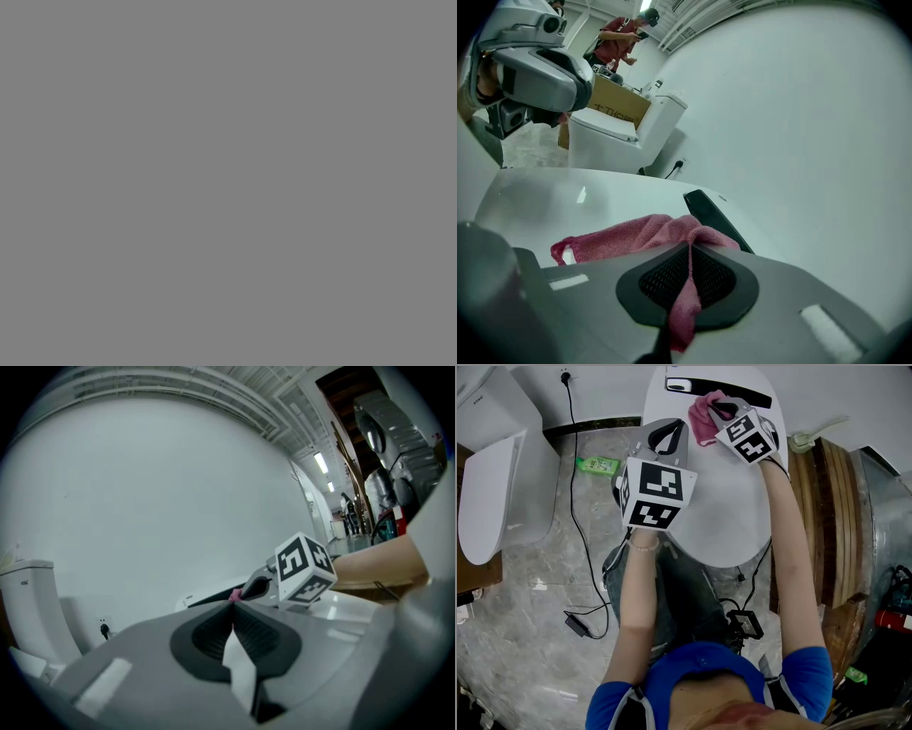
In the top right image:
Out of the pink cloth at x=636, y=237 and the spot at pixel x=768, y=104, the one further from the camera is the spot at pixel x=768, y=104.
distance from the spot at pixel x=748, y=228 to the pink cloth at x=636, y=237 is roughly 20 cm
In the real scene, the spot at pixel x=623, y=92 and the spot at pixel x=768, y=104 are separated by 93 cm, point to point.
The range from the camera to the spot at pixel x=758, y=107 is 38 cm.
